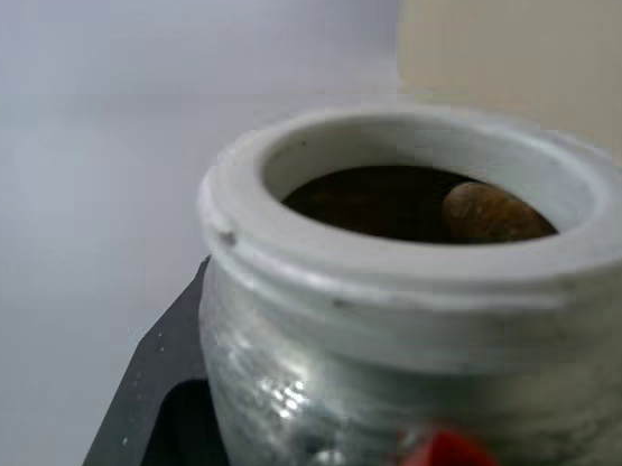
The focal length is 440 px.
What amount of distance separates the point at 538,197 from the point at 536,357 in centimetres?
2.3

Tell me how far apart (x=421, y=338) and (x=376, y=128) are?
3.1cm

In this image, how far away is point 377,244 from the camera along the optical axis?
6.9 centimetres

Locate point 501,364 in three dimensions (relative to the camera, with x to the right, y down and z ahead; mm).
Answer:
(23, 16, 54)

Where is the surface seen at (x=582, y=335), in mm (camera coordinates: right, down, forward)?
(37, 14, 59)

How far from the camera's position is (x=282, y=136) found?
64 millimetres

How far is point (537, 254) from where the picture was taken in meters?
0.064

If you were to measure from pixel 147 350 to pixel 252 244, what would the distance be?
0.077 feet

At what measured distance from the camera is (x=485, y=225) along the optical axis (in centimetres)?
6.9

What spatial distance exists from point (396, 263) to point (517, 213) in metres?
0.021

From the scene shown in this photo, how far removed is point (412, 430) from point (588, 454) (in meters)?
0.023

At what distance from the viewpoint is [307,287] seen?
57mm

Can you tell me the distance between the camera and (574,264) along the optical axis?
64 mm

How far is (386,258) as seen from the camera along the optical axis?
62 millimetres

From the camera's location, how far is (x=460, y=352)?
0.054m

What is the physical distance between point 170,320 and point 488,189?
0.054 meters

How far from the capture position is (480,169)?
0.224 ft

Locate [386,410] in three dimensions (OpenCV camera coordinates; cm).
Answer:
(1.0, 2.4, 5.9)
